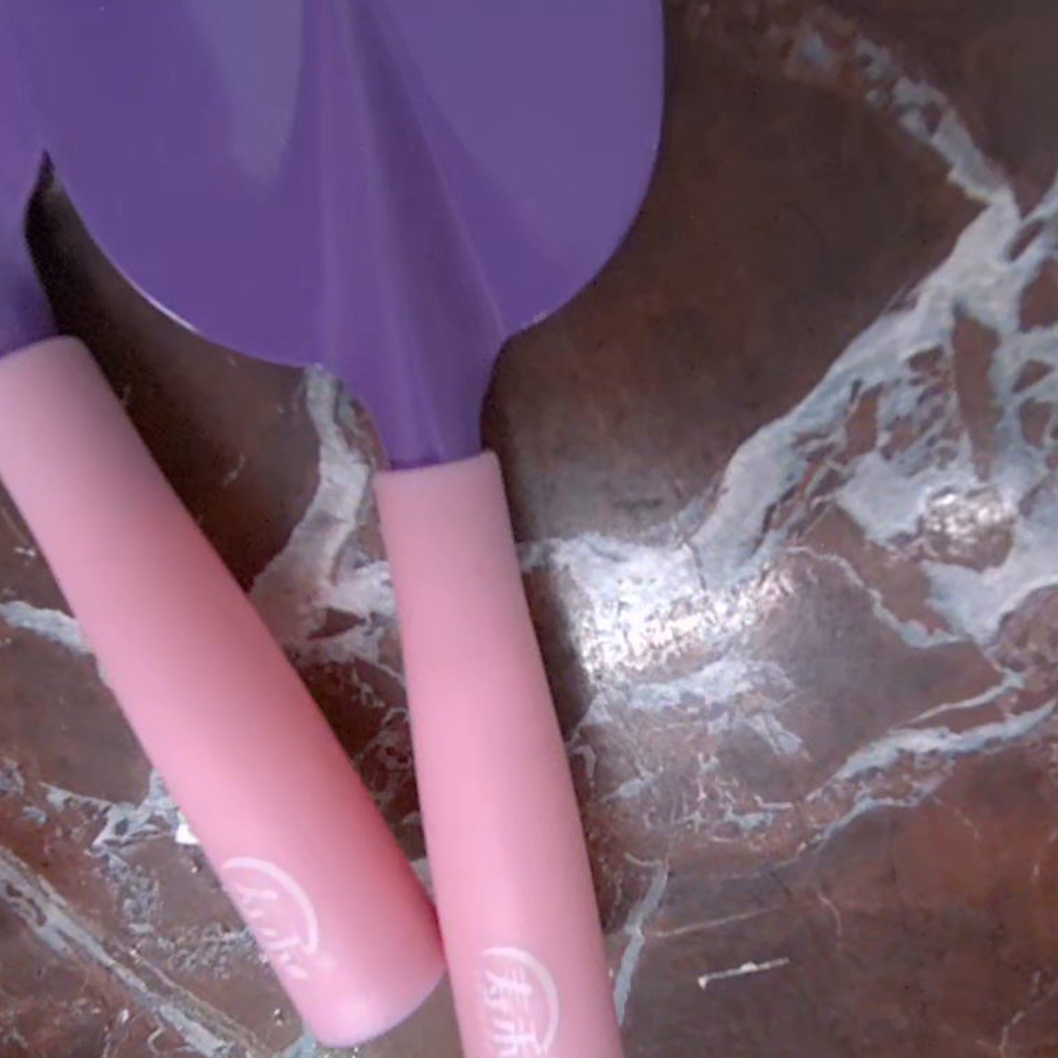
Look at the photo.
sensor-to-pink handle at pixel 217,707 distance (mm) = 134
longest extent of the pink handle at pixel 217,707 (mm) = 101
